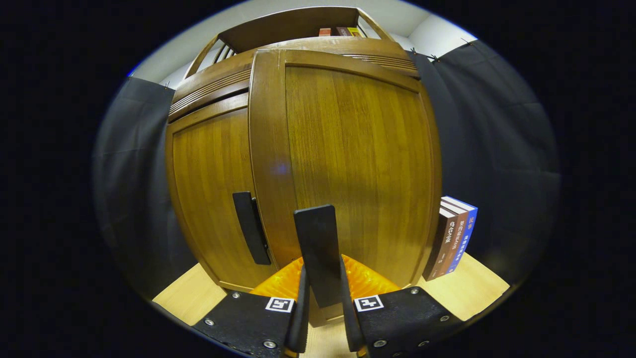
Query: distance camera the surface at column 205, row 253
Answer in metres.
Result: 0.302 m
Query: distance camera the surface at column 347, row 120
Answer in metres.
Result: 0.161 m
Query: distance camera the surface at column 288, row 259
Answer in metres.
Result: 0.144 m
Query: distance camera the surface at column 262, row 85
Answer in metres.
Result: 0.114 m
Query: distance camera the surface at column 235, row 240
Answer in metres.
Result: 0.289 m
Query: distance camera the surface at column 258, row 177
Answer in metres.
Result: 0.126 m
